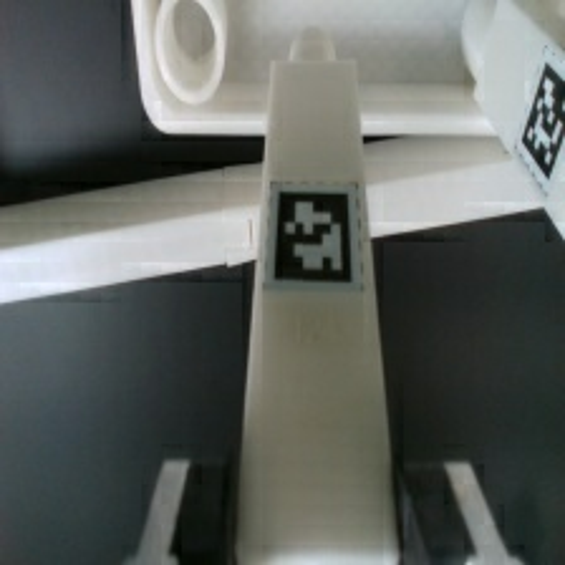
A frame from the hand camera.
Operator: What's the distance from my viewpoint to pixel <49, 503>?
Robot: 33.7 centimetres
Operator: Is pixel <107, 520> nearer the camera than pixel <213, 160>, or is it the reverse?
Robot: pixel <213, 160>
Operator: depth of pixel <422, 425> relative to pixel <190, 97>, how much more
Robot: 13.1 centimetres
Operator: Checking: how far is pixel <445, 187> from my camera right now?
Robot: 23.1 centimetres
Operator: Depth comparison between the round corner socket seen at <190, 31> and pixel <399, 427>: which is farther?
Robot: pixel <399, 427>
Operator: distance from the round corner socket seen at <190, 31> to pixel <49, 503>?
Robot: 26.4 centimetres
